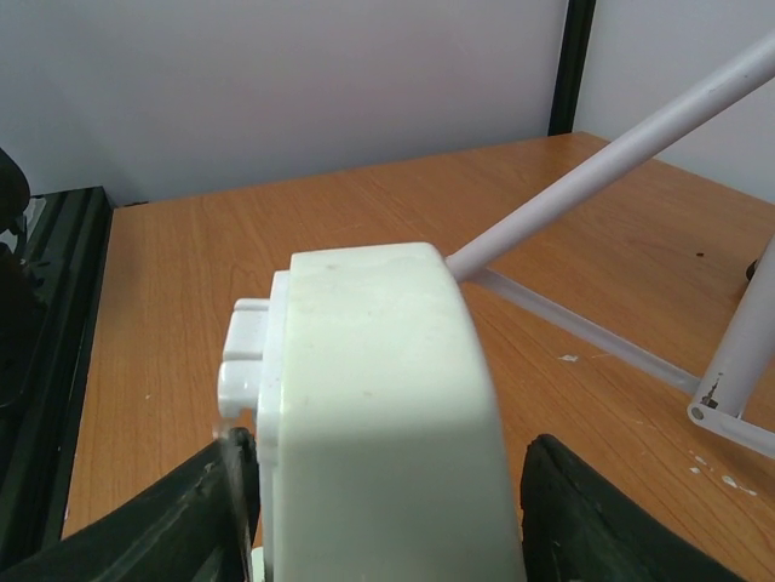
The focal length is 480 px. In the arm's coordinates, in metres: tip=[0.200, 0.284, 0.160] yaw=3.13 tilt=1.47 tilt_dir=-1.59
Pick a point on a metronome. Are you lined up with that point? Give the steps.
Metronome: pixel (375, 411)
Spot straight below the gripper: (394, 450)
Offset right in the image ≈ -0.003 m
Offset up in the image ≈ -0.022 m (as if seen from straight overhead; perspective puts the point's pixel above the landing spot)
Image right, in the arm's axes = (cos(yaw), sin(yaw)) = (cos(3.13), sin(3.13)) = (-1.000, 0.012)
Image up, in the arm's axes = (-sin(yaw), cos(yaw)) = (-0.012, -1.000)
Move = offset right · image right + offset up · image up = -0.003 · (-1.000, 0.012) + (-0.022) · (-0.012, -1.000) = (0.003, 0.022) m
Goal = tip + move = (0.200, 0.284) + (0.003, 0.022) = (0.203, 0.306) m
Distance to move = √(0.003² + 0.022²) = 0.022 m
Lined up (within 0.02 m)? 0.022 ≥ 0.02, so no
